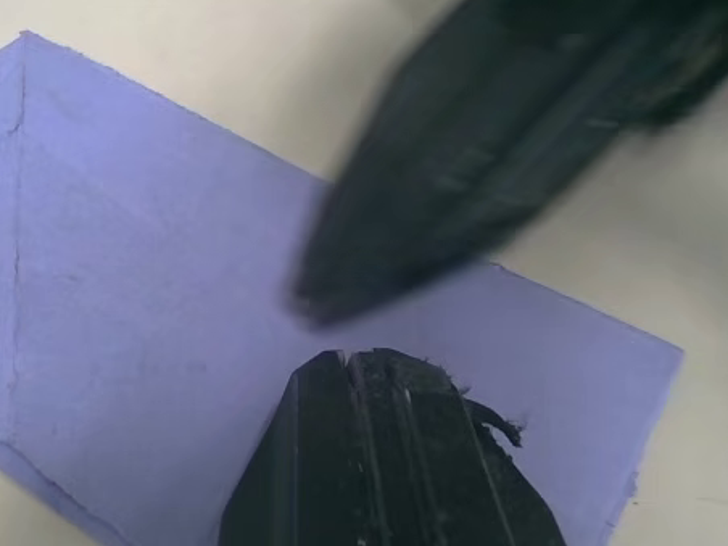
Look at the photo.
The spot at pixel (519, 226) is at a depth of 8.9 centimeters.
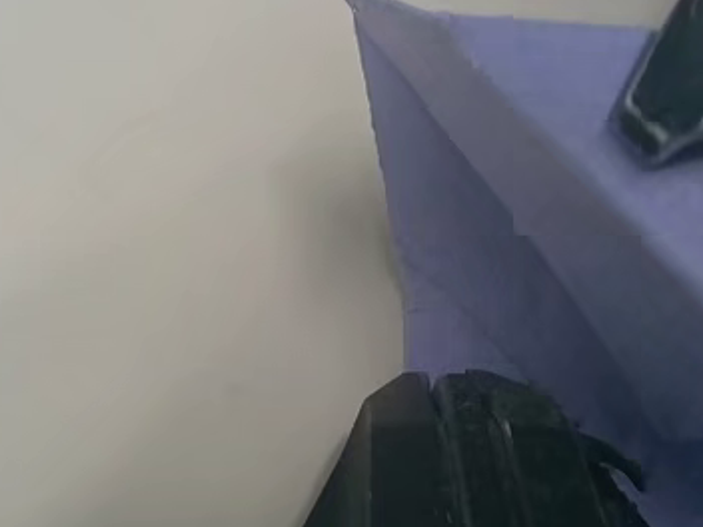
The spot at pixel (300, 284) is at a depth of 11.0 centimeters.
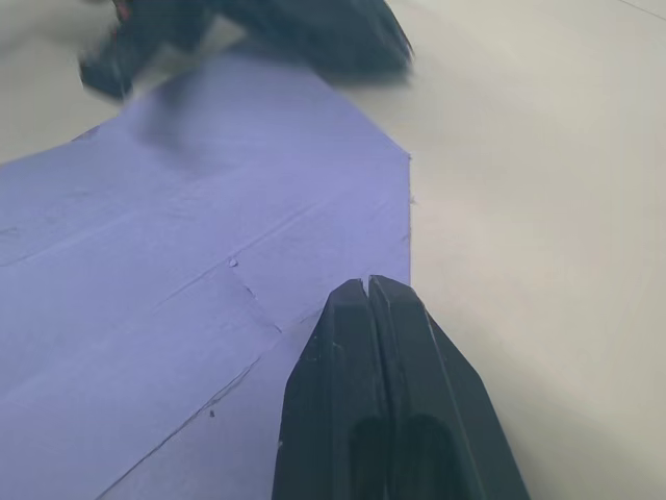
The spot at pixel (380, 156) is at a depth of 14.0 centimeters.
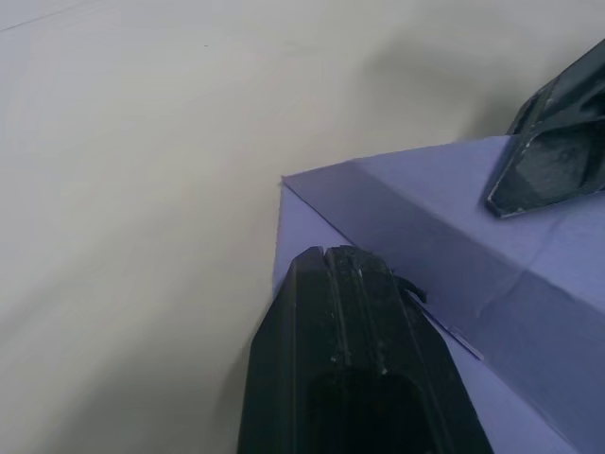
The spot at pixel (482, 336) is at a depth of 8.2 centimeters.
